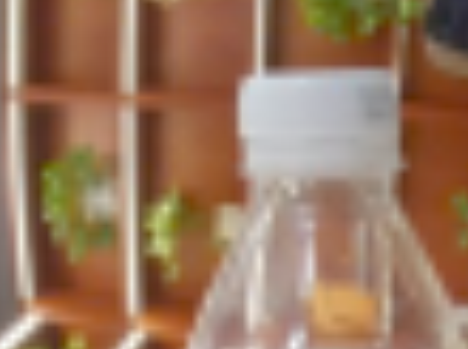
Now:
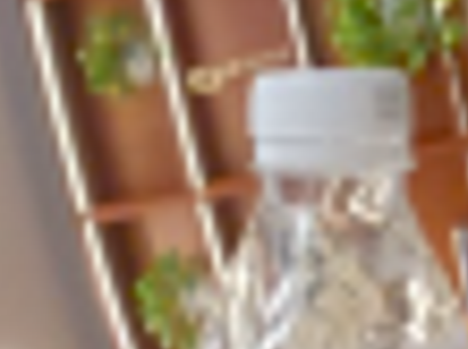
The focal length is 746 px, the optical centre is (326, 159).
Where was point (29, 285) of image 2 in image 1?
out of view
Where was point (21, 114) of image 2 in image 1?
out of view
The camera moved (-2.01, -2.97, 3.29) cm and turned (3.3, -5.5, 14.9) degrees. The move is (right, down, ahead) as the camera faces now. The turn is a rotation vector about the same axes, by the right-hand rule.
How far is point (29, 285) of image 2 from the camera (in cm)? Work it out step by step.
In image 1: out of view, so can't triangulate
Depth by eye ≈ 233.2 cm
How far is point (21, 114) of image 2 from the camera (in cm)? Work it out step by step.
In image 1: out of view, so can't triangulate
Depth by eye ≈ 244.4 cm
